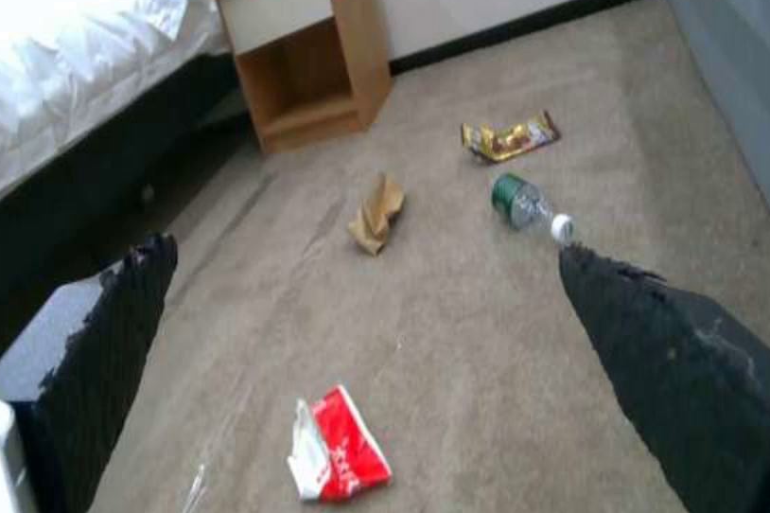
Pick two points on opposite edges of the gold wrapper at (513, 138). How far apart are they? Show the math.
Actual span ≈ 19.6 cm
Opposite edges: (463, 146), (557, 131)
Span in pixels = √((557 − 463)² + (146 − 131)²) = 95 px
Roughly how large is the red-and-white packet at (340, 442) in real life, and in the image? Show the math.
Actual span ≈ 11.4 cm
Opposite edges: (289, 463), (368, 431)
Span in pixels = √((368 − 289)² + (463 − 431)²) = 85 px
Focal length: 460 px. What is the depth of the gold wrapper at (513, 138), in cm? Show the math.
Depth = focal length × actual span / span in pixels = 460 × 19.6 / 95 = 94.9 cm
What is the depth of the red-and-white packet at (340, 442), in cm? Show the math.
Depth = focal length × actual span / span in pixels = 460 × 11.4 / 85 = 61.7 cm
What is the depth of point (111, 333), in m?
0.09
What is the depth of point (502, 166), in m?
0.97
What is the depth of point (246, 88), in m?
1.54
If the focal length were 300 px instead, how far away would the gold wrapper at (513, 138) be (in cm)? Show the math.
Depth = focal length × actual span / span in pixels = 300 × 19.6 / 95 = 61.9 cm
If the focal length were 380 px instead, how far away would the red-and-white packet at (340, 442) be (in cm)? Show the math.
Depth = focal length × actual span / span in pixels = 380 × 11.4 / 85 = 51.0 cm
